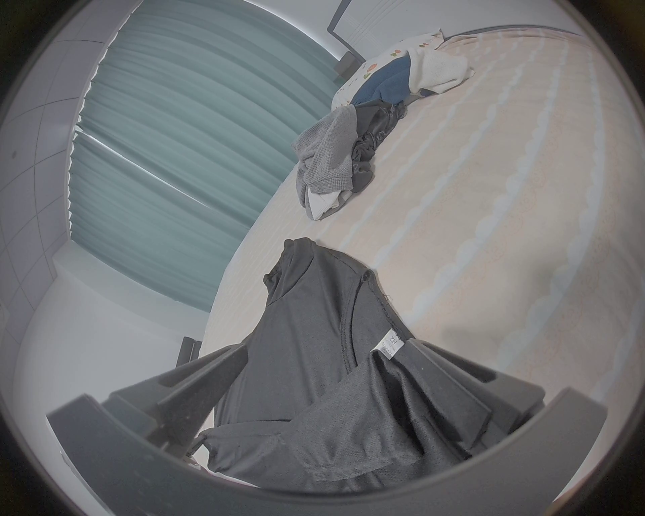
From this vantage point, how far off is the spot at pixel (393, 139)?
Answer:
Around 0.29 m
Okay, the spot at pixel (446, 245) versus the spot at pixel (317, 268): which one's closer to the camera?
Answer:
The spot at pixel (446, 245)
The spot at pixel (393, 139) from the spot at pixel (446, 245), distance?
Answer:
Around 0.28 m
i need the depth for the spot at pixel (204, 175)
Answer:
Around 1.27 m
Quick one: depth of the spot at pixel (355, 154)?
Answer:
Around 0.29 m
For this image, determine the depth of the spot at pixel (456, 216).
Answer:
Around 0.14 m
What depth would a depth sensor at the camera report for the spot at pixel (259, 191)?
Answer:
Around 1.48 m
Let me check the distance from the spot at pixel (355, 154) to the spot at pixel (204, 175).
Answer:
Around 1.56 m
